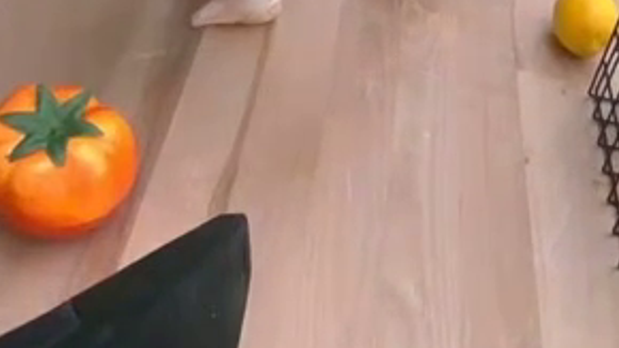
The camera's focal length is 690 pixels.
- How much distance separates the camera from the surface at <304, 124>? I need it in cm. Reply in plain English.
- 45.7cm or so.
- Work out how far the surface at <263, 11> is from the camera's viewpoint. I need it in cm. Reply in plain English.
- Looks like 49.1cm.
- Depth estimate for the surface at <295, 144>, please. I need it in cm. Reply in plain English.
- Depth: 44.7cm.
